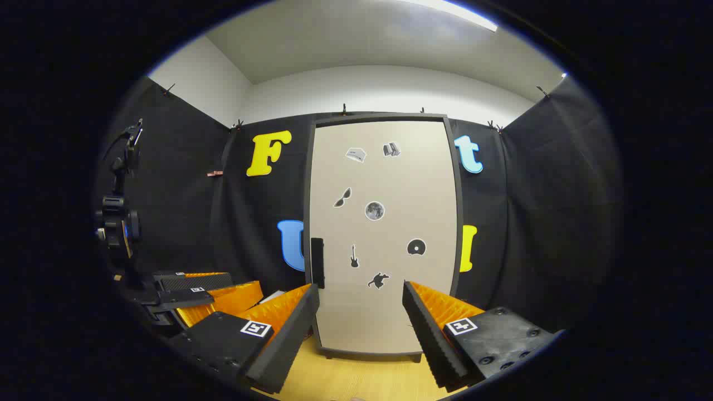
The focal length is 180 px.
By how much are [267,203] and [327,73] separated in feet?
5.05

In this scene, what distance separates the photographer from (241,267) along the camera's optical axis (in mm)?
828

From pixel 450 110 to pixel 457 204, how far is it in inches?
51.24

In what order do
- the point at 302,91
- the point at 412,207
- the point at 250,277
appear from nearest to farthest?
the point at 412,207
the point at 250,277
the point at 302,91

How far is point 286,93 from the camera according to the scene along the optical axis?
1.26 m

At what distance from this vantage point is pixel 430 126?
40.8cm

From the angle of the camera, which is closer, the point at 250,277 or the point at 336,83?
the point at 250,277

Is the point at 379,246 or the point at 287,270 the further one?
the point at 287,270

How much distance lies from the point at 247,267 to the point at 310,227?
731mm

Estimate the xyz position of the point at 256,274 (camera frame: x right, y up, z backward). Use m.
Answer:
(-0.571, -0.444, -0.824)

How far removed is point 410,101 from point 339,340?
169.7 cm

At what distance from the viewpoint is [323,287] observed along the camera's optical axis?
15.91 inches

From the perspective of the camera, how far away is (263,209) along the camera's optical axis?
2.897 feet

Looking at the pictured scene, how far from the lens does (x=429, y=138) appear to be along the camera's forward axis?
40.4cm

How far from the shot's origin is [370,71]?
1.30 meters

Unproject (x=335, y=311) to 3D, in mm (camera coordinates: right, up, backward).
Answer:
(-60, -325, -400)

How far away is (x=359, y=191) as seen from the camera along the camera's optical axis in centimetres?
42.5

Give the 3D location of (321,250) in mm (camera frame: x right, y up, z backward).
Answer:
(-87, -125, -415)

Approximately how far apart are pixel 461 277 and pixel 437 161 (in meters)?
0.91

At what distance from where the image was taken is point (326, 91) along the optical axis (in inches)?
49.19

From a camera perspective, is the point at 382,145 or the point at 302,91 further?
the point at 302,91

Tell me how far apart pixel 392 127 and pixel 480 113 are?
1.39 m

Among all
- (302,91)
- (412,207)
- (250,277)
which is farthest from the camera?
(302,91)
